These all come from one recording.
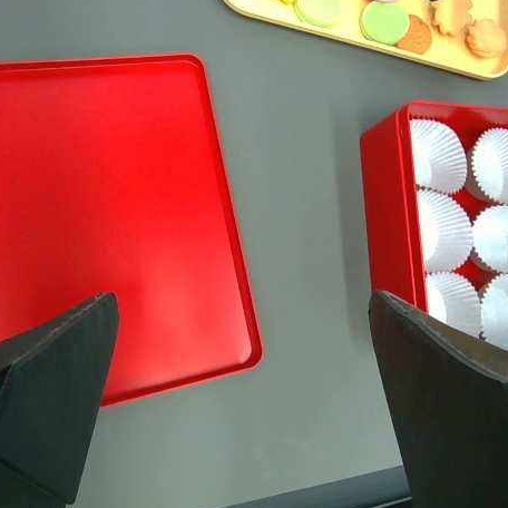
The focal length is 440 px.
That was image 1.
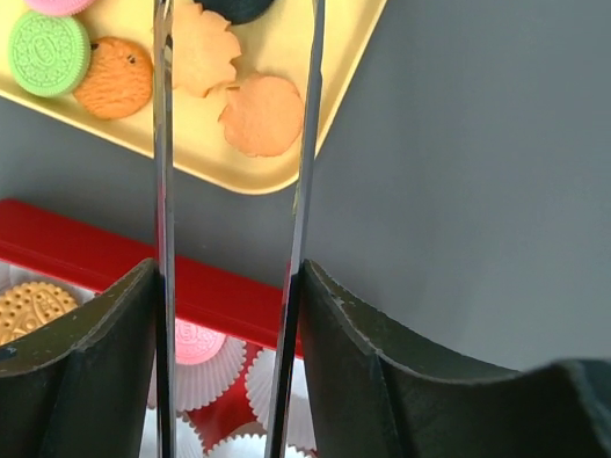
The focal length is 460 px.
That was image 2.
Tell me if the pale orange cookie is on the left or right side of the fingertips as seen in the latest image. Left
